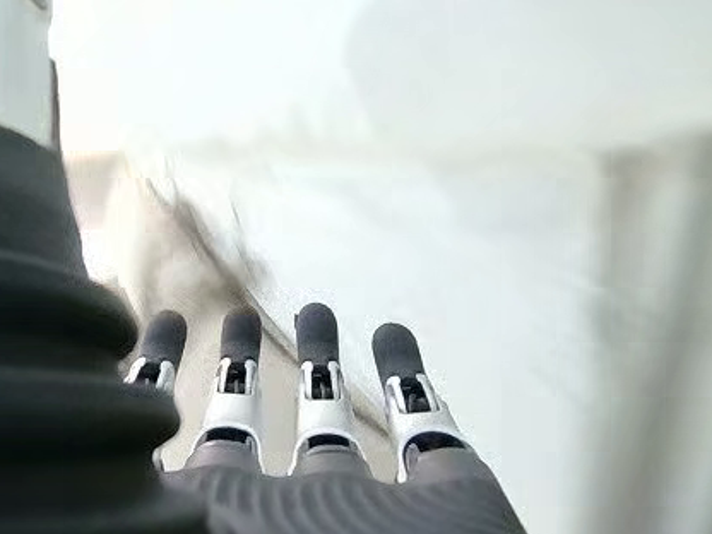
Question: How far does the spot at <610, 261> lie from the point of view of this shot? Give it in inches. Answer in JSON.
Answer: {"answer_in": 15.8}

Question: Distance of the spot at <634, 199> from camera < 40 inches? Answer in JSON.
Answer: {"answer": true}

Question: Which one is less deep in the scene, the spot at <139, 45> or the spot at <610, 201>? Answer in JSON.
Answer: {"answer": "spot at <610, 201>"}

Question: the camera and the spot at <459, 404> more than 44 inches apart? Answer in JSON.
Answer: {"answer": false}

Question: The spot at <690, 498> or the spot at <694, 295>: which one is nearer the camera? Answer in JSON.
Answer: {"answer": "spot at <694, 295>"}

